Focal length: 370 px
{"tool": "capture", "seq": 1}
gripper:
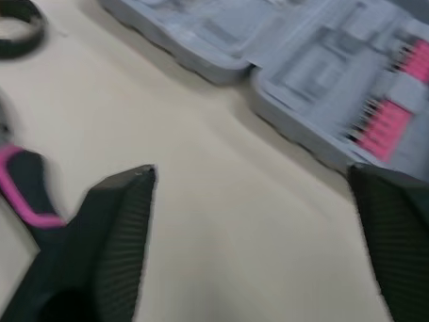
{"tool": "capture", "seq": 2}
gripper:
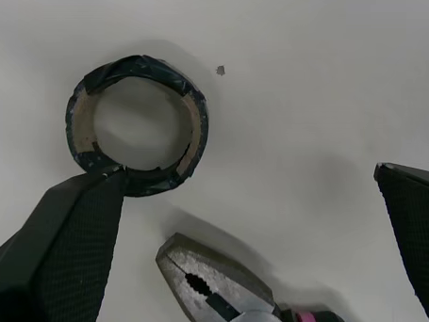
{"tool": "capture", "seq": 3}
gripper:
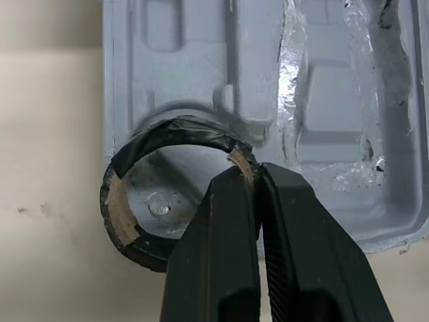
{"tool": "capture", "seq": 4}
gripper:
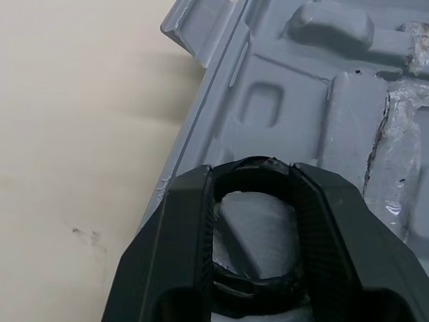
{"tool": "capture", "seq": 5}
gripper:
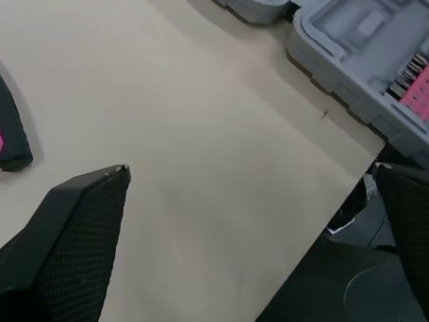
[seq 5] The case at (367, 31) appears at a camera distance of 7.9 in.
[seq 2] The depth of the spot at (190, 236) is 5.3 in.
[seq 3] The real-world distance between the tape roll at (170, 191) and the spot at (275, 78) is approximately 2.1 in.
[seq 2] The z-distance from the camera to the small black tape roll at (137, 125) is 4.8 in.
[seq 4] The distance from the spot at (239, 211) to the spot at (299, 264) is 0.8 in.
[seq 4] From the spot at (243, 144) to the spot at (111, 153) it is 1.9 in.
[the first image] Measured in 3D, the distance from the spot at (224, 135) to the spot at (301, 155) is 1.7 in.
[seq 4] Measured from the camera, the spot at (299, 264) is 3.6 in away.
